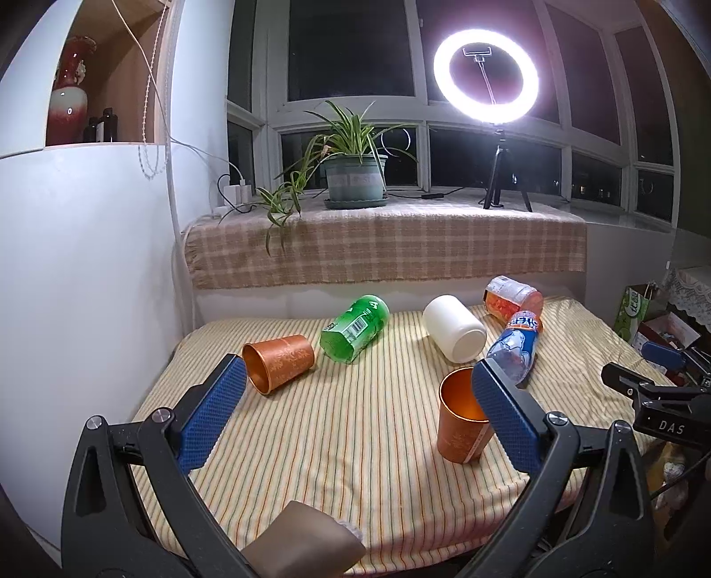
If this photo were printed on thin paper and held up to a light, would the green bottle near (354, 328) look to the left or right of the red-orange cup near (465, 430) when seen from the back? -> Right
Taking min over x of the image's centre point and the red-orange cup near (465, 430), which would be picked, the object or the centre? -> The centre
To crop the red-orange cup near (465, 430) out of the photo while keeping the white cup near (455, 330), which edge should you trim from: bottom or top? -> Bottom
If this photo were converted to a disparity image with closer points shown lighter, which would be lighter, the red-orange cup near (465, 430) or the green bottle near (354, 328)? -> The red-orange cup
